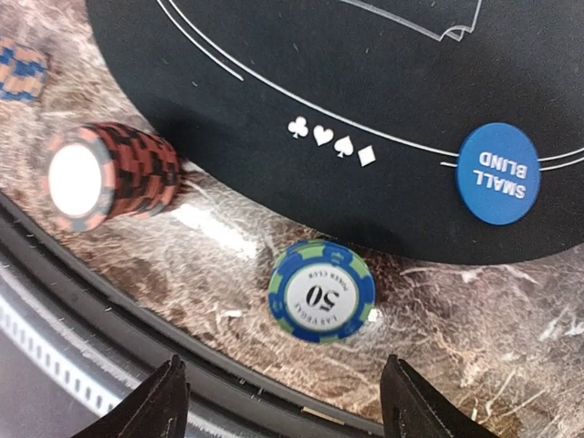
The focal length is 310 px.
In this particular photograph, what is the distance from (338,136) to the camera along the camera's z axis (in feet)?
0.436

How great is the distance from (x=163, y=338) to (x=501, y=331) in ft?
0.633

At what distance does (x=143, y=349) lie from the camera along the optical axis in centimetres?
16.7

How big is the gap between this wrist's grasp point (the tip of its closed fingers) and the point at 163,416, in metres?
0.041

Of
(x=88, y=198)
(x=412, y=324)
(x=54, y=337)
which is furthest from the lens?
(x=54, y=337)

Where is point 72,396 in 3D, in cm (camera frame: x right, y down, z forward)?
(-17.1, 14.3, 18.5)

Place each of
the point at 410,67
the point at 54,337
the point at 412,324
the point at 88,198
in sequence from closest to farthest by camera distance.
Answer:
1. the point at 88,198
2. the point at 410,67
3. the point at 412,324
4. the point at 54,337

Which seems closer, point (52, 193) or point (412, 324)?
point (52, 193)

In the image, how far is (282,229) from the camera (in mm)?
145

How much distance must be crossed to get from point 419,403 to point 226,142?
127mm

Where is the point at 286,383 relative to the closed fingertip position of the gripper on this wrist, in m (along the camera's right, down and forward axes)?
(0.001, 0.039, 0.064)

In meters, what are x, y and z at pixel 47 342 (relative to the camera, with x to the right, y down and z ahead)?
(-0.180, 0.094, 0.179)

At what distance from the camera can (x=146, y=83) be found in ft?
0.460

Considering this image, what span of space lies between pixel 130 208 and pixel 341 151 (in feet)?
0.305

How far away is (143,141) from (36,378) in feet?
0.809

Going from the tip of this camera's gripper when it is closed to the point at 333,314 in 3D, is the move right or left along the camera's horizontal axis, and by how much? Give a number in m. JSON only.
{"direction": "right", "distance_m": 0.018}

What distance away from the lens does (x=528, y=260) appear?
0.128 m

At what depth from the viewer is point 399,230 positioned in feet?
0.444

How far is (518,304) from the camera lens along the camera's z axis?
13.4 centimetres

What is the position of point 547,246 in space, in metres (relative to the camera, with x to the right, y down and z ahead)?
(0.140, 0.014, 0.125)

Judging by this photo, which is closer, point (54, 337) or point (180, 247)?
point (180, 247)

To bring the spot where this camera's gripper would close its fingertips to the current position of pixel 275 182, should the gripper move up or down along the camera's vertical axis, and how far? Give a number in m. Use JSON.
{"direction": "up", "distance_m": 0.068}

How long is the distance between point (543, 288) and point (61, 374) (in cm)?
33.6

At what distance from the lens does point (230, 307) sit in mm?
155

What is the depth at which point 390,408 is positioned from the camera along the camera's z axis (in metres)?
0.085

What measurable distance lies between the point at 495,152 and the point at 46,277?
0.278 metres
